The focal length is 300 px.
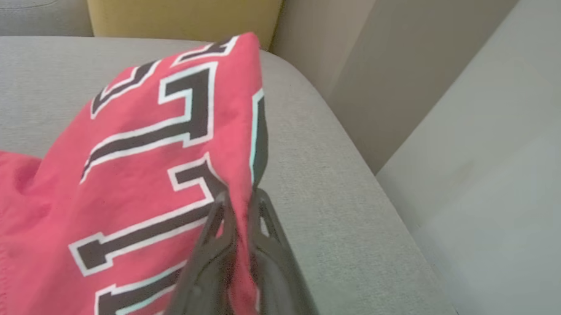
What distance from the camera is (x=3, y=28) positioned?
0.404 m

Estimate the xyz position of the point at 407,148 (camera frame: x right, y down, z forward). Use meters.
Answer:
(0.233, -0.016, 0.601)

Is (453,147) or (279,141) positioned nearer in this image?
(279,141)

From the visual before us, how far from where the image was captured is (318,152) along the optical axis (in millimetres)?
328

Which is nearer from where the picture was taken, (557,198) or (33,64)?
(33,64)

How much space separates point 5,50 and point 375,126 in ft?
1.725

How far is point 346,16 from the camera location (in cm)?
41.9

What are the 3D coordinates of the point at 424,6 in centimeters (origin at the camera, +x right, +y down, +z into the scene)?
(17.4, -18.4, 40.1)

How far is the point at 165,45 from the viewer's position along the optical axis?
374mm

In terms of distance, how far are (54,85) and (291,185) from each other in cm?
24.4

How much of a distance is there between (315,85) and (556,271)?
418 millimetres

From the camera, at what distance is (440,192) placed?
1.815ft

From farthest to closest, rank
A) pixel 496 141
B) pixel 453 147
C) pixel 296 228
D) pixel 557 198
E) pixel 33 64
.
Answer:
pixel 453 147
pixel 496 141
pixel 557 198
pixel 33 64
pixel 296 228

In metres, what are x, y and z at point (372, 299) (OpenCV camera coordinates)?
(0.067, 0.106, 0.228)

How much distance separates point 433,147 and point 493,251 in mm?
186

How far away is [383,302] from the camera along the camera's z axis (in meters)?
0.230

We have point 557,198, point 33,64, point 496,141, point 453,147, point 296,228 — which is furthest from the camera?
point 453,147

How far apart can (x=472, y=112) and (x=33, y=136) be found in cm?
56.5

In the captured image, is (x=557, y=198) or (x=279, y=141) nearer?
(x=279, y=141)

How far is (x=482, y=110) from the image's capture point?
19.19 inches

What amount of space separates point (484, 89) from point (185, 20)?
455 mm

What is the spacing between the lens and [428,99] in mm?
535

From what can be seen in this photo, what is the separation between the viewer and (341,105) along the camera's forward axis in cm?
47.9
